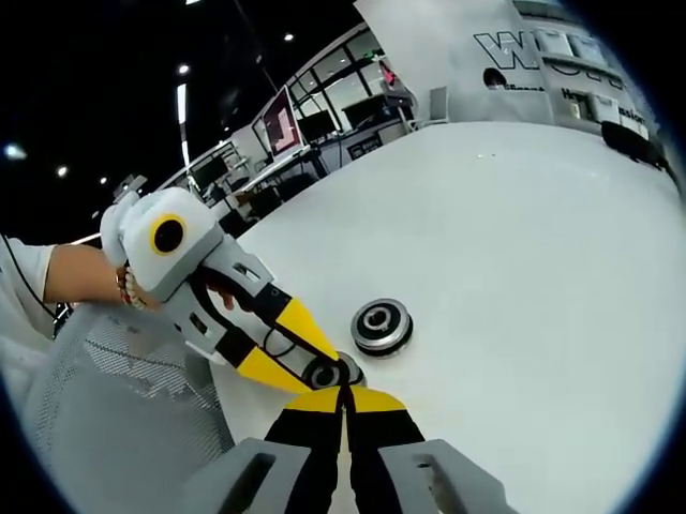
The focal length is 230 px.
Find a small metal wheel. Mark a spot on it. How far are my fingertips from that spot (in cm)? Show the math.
Where the fingertips would meet: pixel (351, 375), depth ≈ 12.5 cm
Small metal wheel: pixel (382, 326), depth ≈ 14.5 cm
Forward = object depth - fingertip depth = 14.5 - 12.5 = 2.0 cm
Right of the fingertips ≈ 2.0 cm
Down from the fingertips ≈ -2.7 cm
Straight-line distance = √(forward² + right² + down²) = √(2.0² + 2.0² + (-2.7)²) = 3.9 cm
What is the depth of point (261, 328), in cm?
22.5
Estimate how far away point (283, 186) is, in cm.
234.2
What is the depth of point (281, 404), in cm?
14.8
